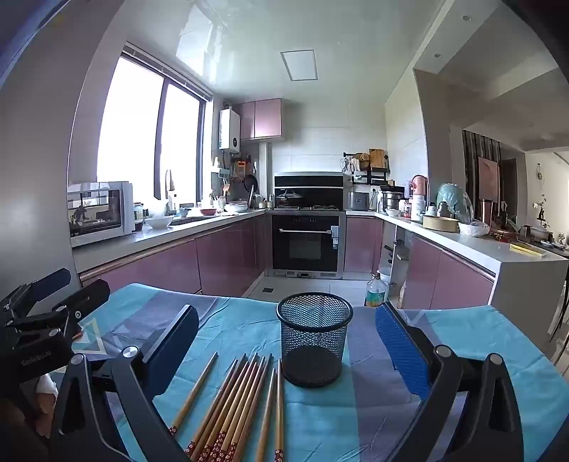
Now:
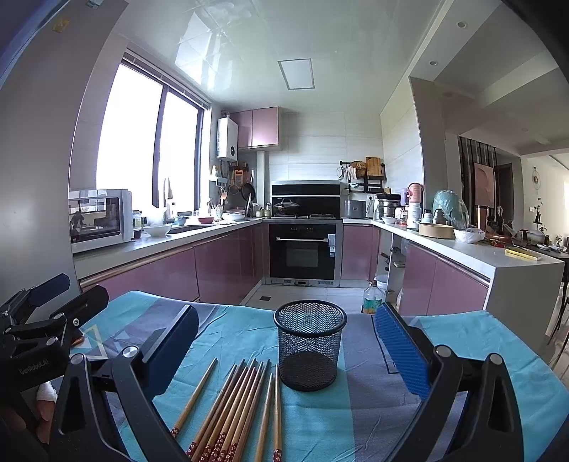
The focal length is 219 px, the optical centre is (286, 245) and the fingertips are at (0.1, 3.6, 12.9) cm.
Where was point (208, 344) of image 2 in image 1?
[209, 338]
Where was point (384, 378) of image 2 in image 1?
[391, 374]
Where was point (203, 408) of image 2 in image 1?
[203, 405]
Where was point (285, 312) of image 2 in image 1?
[288, 305]
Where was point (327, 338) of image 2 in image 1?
[332, 332]
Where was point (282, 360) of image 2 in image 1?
[285, 355]
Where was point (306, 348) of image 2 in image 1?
[310, 343]
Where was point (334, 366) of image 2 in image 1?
[339, 361]
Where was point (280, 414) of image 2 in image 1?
[282, 412]
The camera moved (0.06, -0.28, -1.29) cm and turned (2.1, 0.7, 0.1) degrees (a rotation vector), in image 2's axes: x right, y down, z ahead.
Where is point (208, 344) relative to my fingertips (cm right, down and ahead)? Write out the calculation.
Match in image 1: (209, 338)
Lens distortion: too large to triangulate
Estimated depth ≈ 32.5 cm
Right of the camera ≈ -13.0 cm
Down from the camera ≈ 16.7 cm
From the fingertips = (right, down, depth) − fingertips = (-13.0, 16.7, 32.5) − (0.1, 3.6, 12.9) = (-13.1, 13.1, 19.6) cm
Between the fingers? no
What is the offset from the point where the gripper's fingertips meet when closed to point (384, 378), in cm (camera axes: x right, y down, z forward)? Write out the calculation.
Match in image 1: (391, 374)
Lens distortion: too large to triangulate
Estimated depth ≈ 23.7 cm
Right of the camera ≈ 13.5 cm
Down from the camera ≈ 18.2 cm
From the fingertips = (right, down, depth) − fingertips = (13.5, 18.2, 23.7) − (0.1, 3.6, 12.9) = (13.4, 14.6, 10.8) cm
Between the fingers? no
